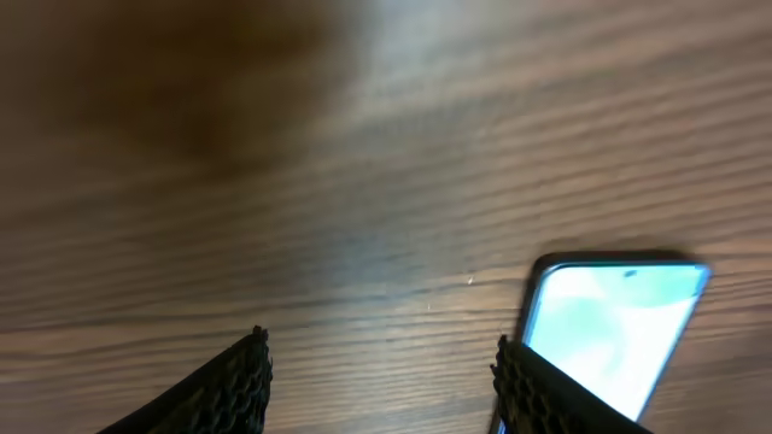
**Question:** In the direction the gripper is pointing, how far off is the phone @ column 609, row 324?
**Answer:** about 5.9 cm

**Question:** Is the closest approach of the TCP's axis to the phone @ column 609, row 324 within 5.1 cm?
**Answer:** no

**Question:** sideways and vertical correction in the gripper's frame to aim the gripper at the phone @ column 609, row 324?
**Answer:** right 9.6 cm, down 4.3 cm

